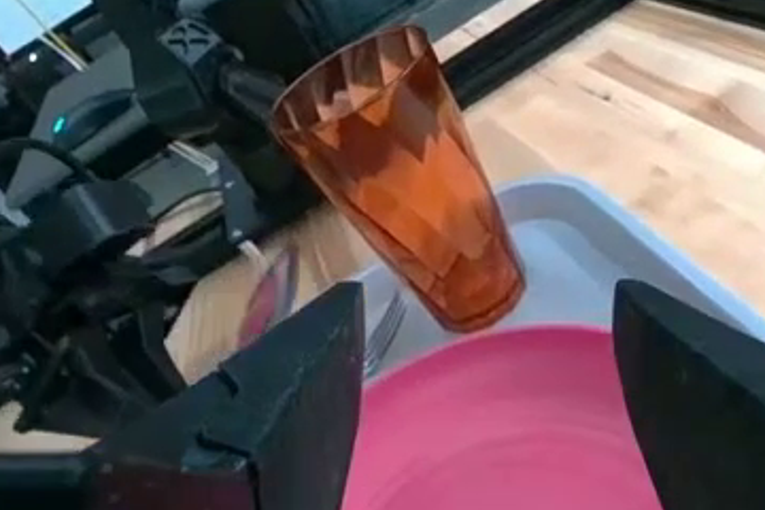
Compared with the jaws, the fork near 383,336 is further to the left in the image.
Side of the cup near 368,126 the gripper is on (as seen in the image): right
For the fork near 383,336 versus the cup near 368,126 in the camera frame, the vertical direction is down.
